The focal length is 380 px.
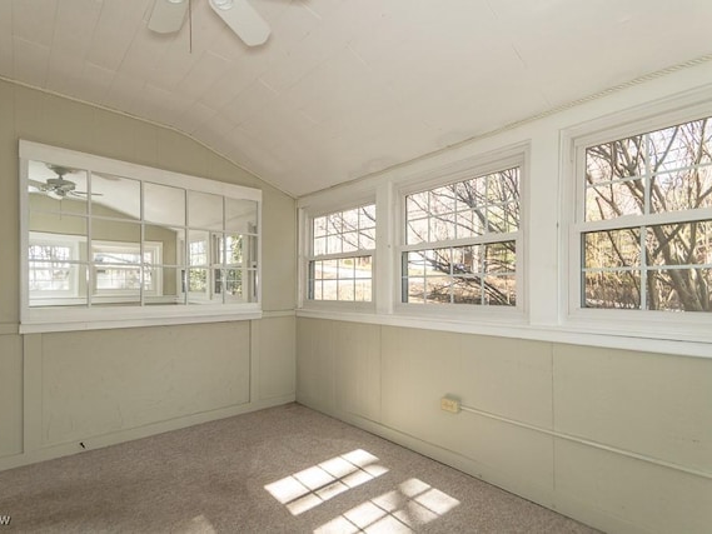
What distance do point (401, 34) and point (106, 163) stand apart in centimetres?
236

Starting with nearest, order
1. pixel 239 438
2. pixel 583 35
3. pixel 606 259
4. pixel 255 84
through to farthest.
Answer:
pixel 583 35 < pixel 606 259 < pixel 255 84 < pixel 239 438

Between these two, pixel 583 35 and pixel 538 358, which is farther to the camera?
pixel 538 358

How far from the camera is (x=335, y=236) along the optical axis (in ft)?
12.1

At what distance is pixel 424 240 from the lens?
2.90 metres

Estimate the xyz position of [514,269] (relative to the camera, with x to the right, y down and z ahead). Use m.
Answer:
(0.99, 0.01, 2.40)

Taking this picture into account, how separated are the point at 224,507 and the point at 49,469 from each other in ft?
4.40

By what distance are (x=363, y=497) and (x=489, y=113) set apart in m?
2.38

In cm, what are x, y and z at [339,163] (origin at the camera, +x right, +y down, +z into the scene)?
(-14, -88, 317)

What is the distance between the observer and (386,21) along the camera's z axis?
1.88 metres

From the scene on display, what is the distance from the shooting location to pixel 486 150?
2.45 metres

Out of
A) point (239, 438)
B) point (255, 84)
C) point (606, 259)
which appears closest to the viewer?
point (606, 259)

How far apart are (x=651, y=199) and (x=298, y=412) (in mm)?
3145

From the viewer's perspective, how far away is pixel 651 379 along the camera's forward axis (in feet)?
5.99

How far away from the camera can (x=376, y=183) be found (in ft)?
10.4

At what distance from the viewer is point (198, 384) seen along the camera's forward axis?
327 centimetres

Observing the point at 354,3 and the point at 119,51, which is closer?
the point at 354,3

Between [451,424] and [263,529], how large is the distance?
133 centimetres

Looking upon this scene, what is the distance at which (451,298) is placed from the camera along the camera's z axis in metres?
2.72

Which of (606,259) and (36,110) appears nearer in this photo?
(606,259)

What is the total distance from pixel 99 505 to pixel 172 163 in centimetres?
251

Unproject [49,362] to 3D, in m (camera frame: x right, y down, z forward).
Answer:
(-2.16, 0.67, 2.56)

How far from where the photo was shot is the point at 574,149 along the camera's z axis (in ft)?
7.03
